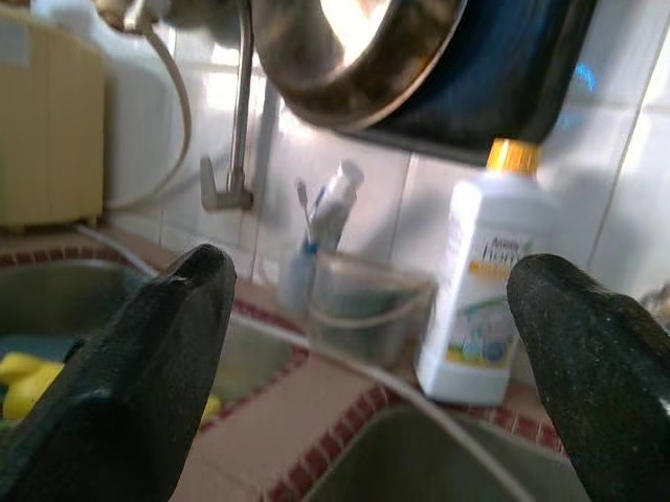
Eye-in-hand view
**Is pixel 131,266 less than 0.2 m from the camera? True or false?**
false

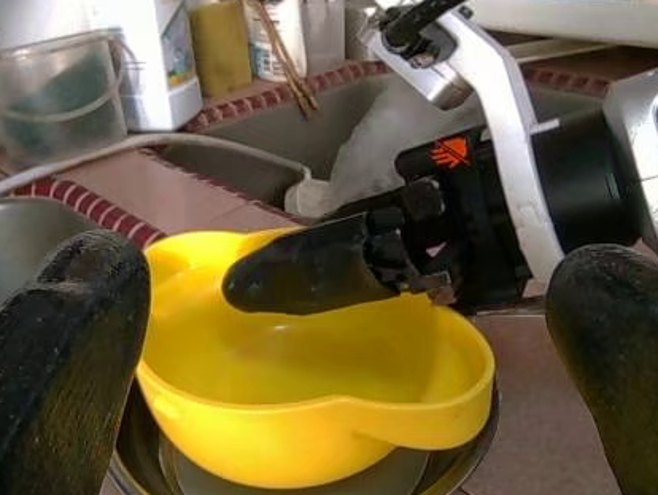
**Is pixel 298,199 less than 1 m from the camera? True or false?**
true

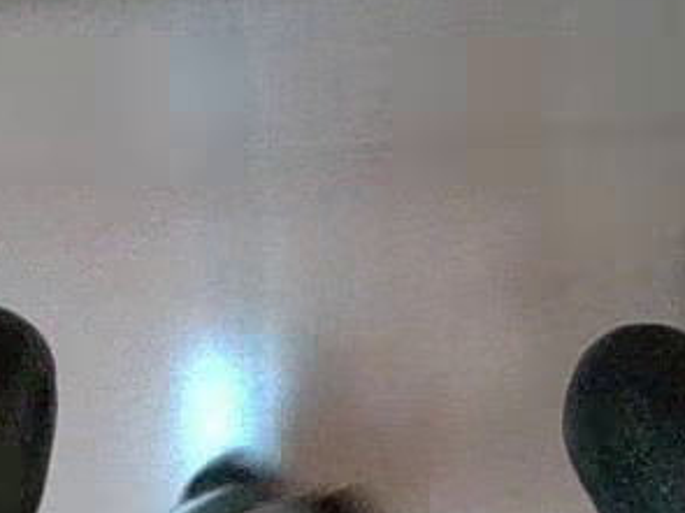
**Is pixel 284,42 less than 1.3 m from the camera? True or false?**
true

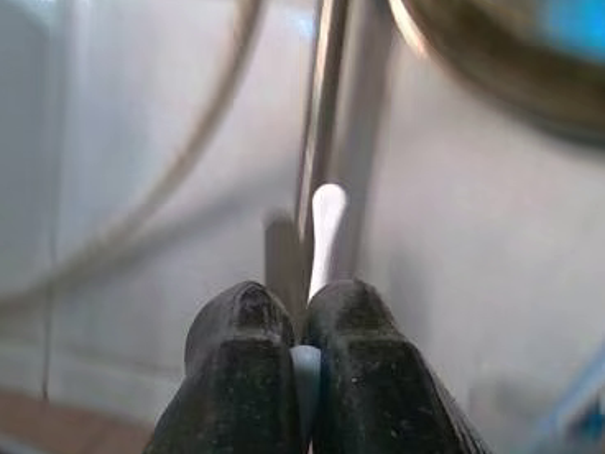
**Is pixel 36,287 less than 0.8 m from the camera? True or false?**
true

